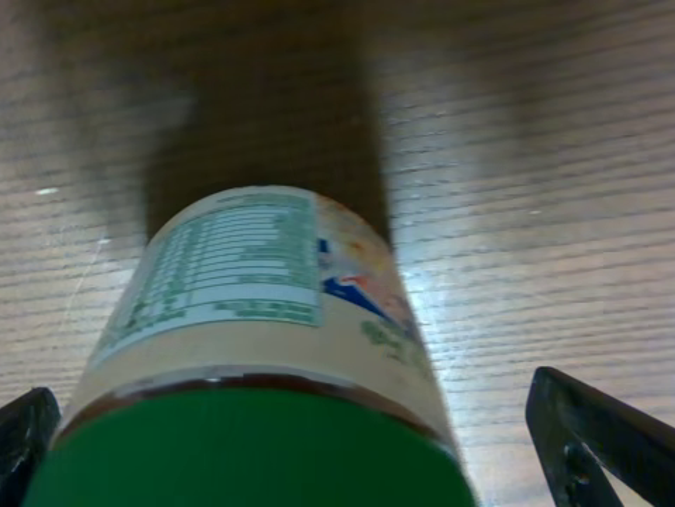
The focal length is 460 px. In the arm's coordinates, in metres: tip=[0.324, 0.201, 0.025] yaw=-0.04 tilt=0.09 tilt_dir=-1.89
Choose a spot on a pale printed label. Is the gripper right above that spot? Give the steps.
Pale printed label: at (259, 351)
Going straight down, the gripper lands at: (287, 309)
Gap right in the image ≈ -0.002 m
Gap up in the image ≈ 0.036 m, after correcting for the viewing angle (in raw pixels, the point is below the landing spot)
Image right, in the arm's axes = (cos(yaw), sin(yaw)) = (cos(-0.04), sin(-0.04)) = (0.999, -0.040)
Image up, in the arm's axes = (-sin(yaw), cos(yaw)) = (0.040, 0.999)
Move = gap right * image right + gap up * image up = -0.002 * (0.999, -0.040) + 0.036 * (0.040, 0.999) = (-0.001, 0.036) m
New position = tip + move = (0.324, 0.201) + (-0.001, 0.036) = (0.323, 0.237) m
Length of the move = sqrt((-0.001)^2 + 0.036^2) = 0.036 m
Lined up (within 0.02 m)? 0.036 >= 0.02, so no
